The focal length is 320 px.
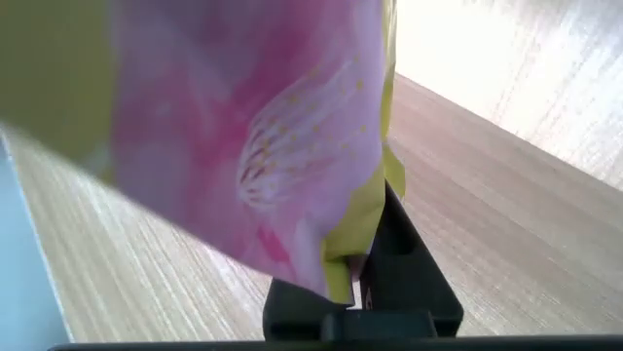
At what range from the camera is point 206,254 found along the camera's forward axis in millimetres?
276

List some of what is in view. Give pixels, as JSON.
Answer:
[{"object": "pouch", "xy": [243, 146]}]
